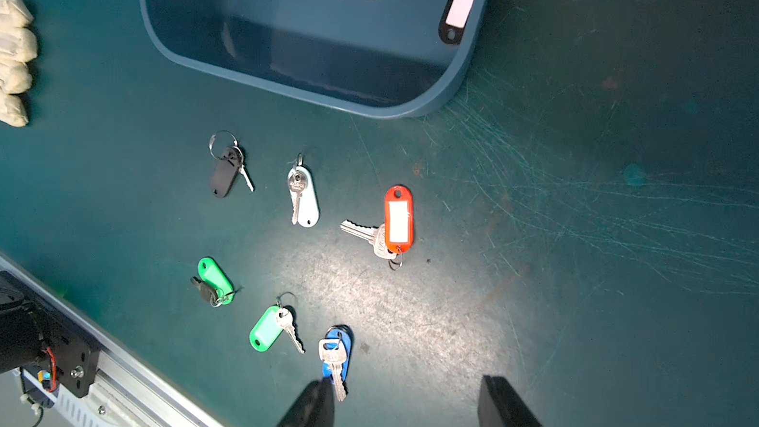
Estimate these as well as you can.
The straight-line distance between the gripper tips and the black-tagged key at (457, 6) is 23.2 centimeters.
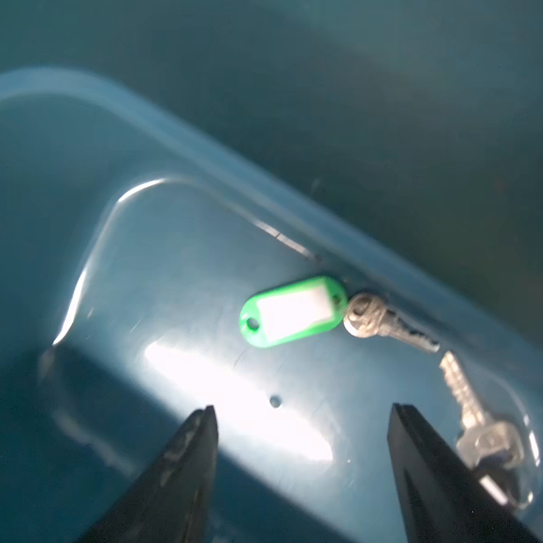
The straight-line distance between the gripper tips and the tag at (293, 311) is 4.8 centimeters.
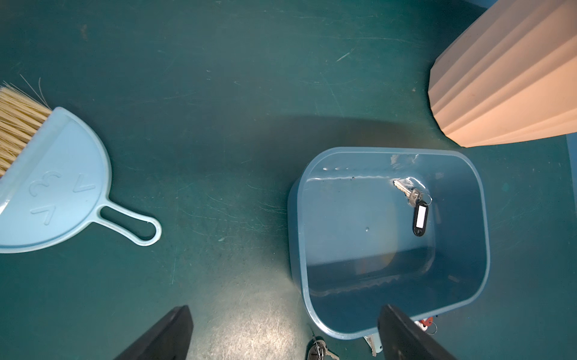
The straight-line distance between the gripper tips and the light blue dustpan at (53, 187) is 21.8 centimeters.
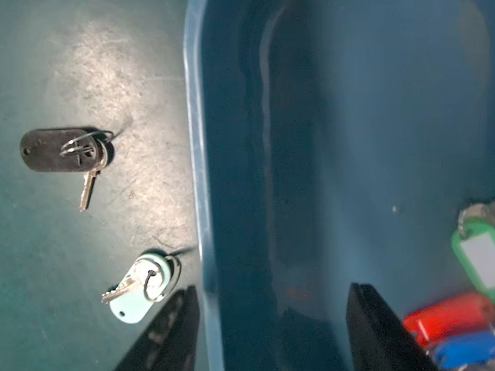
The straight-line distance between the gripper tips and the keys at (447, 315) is 12.0 centimeters.
